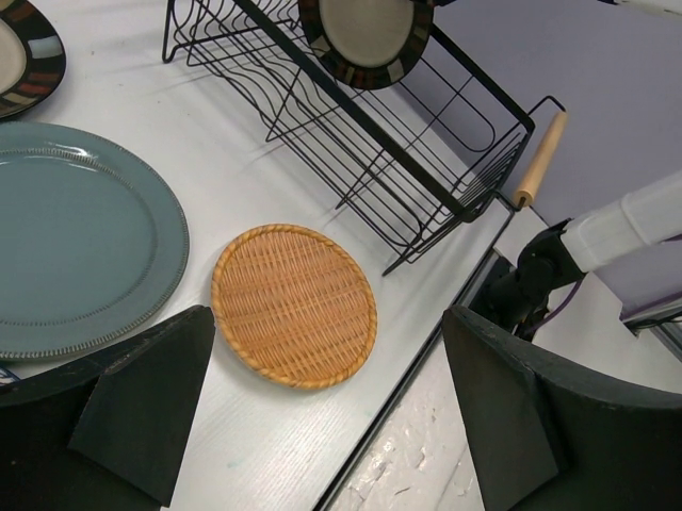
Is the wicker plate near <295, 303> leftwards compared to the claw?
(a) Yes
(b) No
(a)
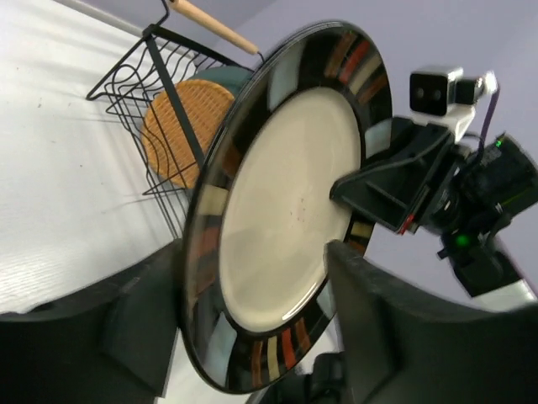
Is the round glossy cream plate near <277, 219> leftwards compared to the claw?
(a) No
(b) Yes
(a)
